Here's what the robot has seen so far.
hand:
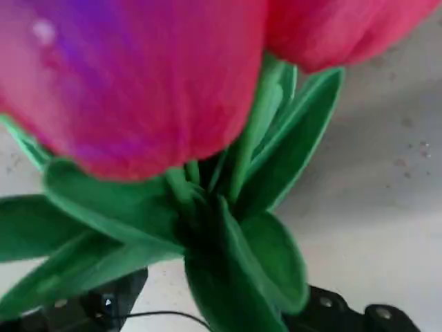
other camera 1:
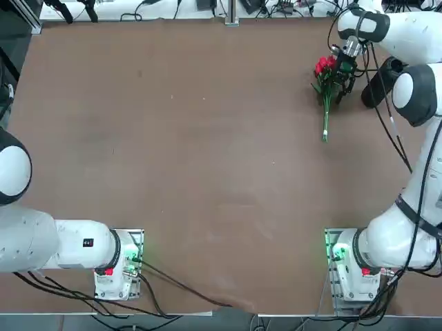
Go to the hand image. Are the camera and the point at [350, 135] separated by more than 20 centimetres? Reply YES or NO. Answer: NO
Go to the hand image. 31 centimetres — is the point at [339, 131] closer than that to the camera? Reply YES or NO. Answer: YES
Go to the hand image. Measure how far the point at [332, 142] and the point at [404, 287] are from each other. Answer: Around 18.7 centimetres, point to point.
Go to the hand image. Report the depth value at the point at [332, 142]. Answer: About 14.3 centimetres.
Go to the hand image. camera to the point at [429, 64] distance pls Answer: 11.3 centimetres from the camera.
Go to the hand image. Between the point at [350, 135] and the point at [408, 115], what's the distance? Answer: I'd say 2.7 centimetres.
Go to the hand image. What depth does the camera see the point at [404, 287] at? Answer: I'd estimate 23.8 centimetres.
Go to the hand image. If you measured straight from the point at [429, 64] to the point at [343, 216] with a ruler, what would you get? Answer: Straight line: 10.1 centimetres.
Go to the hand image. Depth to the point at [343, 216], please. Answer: Roughly 17.9 centimetres from the viewpoint.
